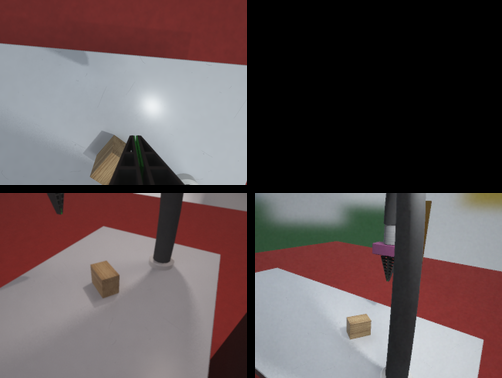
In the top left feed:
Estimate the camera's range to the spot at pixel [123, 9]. Looks like 34.0 in.
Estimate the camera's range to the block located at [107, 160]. Looks like 8.9 in.
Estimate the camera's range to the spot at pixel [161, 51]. Looks like 36.3 in.
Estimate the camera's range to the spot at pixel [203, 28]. Looks like 35.0 in.
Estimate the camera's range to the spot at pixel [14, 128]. Looks like 11.0 in.
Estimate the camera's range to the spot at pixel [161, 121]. Looks like 11.0 in.
